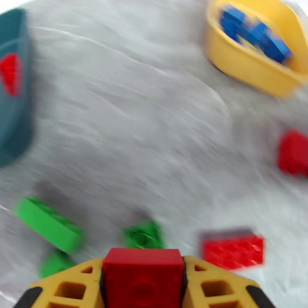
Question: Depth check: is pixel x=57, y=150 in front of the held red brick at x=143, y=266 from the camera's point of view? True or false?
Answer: false

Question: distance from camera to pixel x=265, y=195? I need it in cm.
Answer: Somewhere near 21.8 cm.

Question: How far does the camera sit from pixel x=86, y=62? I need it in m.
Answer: 0.258 m from the camera.

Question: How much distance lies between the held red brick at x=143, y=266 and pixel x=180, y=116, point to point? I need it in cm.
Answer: The distance is about 18.9 cm.

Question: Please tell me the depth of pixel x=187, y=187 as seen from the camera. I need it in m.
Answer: The camera is 0.214 m from pixel x=187, y=187.

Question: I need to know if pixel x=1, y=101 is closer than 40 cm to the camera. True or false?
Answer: true

